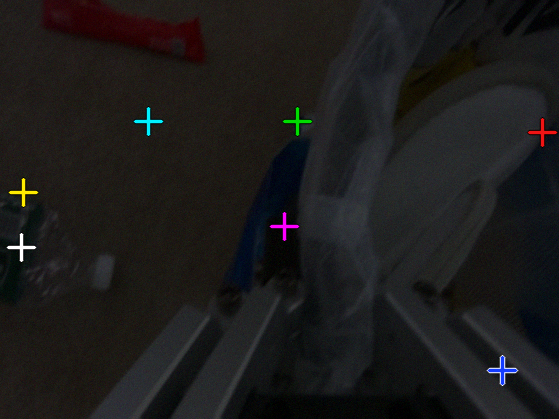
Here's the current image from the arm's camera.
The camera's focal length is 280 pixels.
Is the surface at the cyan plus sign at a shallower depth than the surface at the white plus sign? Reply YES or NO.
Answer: NO.
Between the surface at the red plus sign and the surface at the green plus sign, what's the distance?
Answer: Around 12.0 inches.
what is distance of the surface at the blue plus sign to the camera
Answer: Around 2.7 inches.
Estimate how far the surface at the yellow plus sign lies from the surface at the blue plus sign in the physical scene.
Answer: Around 18.7 inches.
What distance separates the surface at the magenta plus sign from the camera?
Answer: Around 4.7 inches.
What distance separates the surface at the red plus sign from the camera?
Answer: Around 6.1 inches.
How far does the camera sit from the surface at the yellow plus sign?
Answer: Around 13.9 inches.
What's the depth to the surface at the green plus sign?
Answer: Around 16.8 inches.
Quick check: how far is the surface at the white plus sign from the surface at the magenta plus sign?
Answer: Around 13.1 inches.
